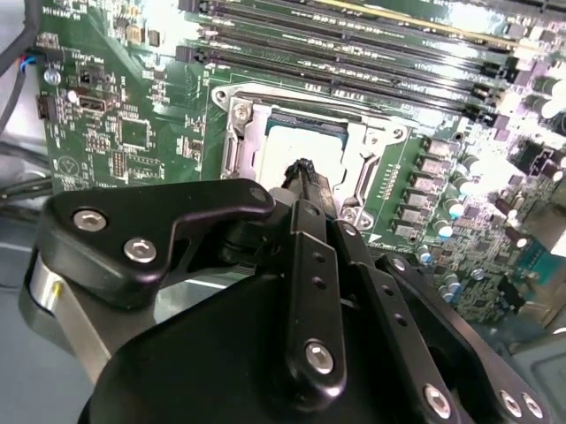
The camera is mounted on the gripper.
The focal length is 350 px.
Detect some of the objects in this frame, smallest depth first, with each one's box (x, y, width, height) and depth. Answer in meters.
1. green motherboard: [37, 0, 529, 325]; 0.184 m
2. black cable: [0, 140, 50, 29]; 0.219 m
3. black cable: [0, 177, 52, 21]; 0.224 m
4. black cable: [0, 188, 53, 20]; 0.227 m
5. black cable: [0, 205, 40, 18]; 0.242 m

